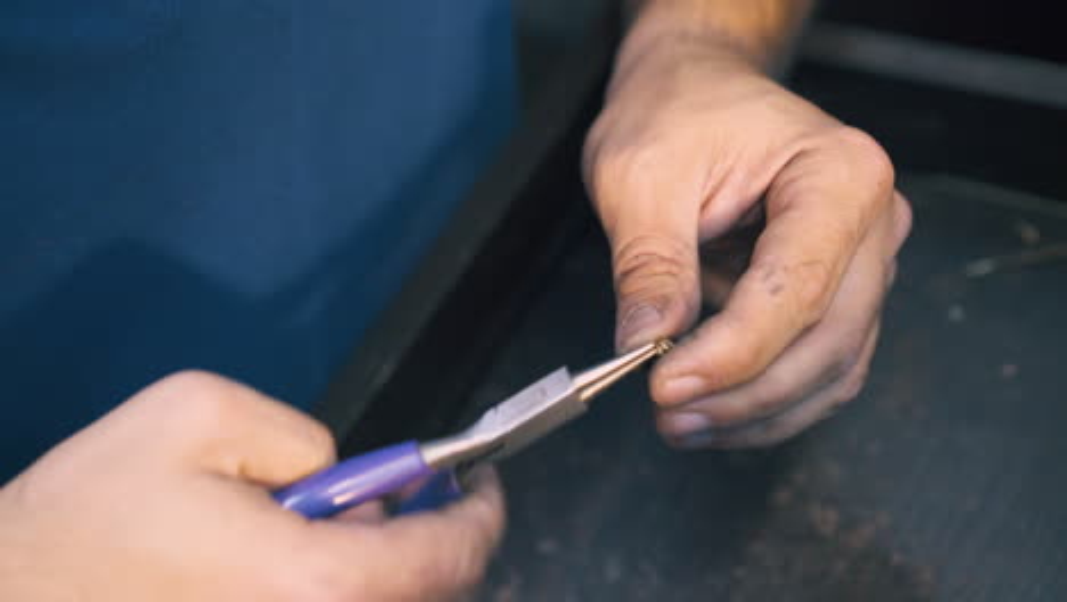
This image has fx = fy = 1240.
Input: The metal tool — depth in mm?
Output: 295 mm
